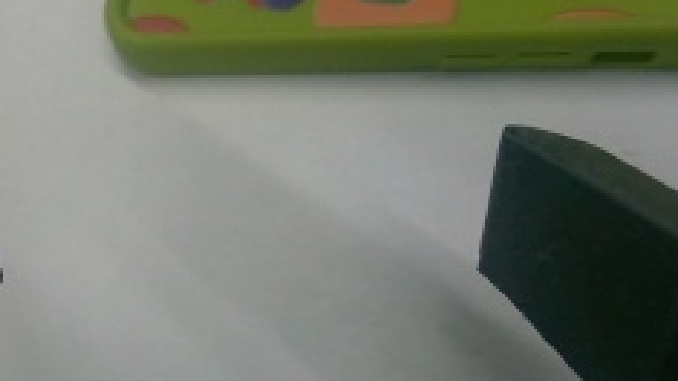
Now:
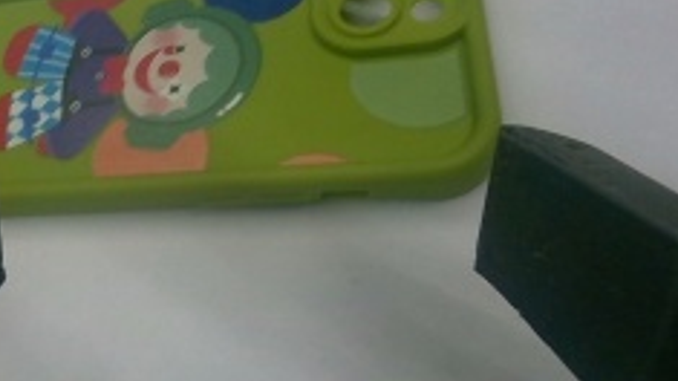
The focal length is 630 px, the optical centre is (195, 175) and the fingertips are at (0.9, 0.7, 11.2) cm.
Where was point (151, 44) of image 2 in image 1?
out of view
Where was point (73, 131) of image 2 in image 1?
out of view
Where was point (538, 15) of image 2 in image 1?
out of view
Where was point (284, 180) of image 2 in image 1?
[548, 37]
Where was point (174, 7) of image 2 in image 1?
out of view
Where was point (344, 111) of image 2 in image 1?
out of view
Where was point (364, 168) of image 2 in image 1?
[656, 24]
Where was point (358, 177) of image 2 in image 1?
[645, 34]
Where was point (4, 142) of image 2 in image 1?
out of view
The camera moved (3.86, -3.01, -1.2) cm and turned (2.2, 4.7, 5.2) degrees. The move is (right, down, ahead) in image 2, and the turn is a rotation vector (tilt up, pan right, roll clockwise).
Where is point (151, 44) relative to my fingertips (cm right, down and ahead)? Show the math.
In image 1: out of view, so can't triangulate
Depth ≈ 17.3 cm
Right of the camera = (x - centre x) · depth / focal length = (151 - 195) · 17.3 / 630 = -1.2 cm
Down from the camera = (y - centre y) · depth / focal length = (44 - 175) · 17.3 / 630 = -3.6 cm
From the fingertips = (right, down, depth) - fingertips = (-1.2, -3.6, 17.3) - (0.9, 0.7, 11.2) = (-2.1, -4.3, 6.1) cm
Between the fingers? no
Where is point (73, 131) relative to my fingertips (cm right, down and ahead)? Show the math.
In image 1: out of view, so can't triangulate
Depth ≈ 16.7 cm
Right of the camera = (x - centre x) · depth / focal length = (73 - 195) · 16.7 / 630 = -3.2 cm
Down from the camera = (y - centre y) · depth / focal length = (131 - 175) · 16.7 / 630 = -1.2 cm
From the fingertips = (right, down, depth) - fingertips = (-3.2, -1.2, 16.7) - (0.9, 0.7, 11.2) = (-4.1, -1.9, 5.5) cm
Between the fingers? no
